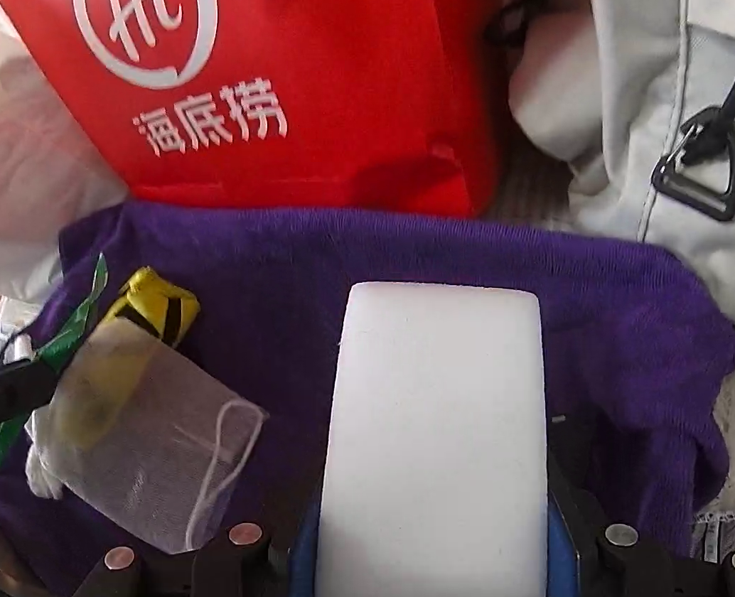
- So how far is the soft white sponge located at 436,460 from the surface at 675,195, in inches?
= 4.8
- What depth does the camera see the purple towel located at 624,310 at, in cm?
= 13.6
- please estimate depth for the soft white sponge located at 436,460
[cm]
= 8.6
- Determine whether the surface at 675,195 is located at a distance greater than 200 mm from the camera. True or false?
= false
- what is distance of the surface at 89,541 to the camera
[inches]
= 6.5
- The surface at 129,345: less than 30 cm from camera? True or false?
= true
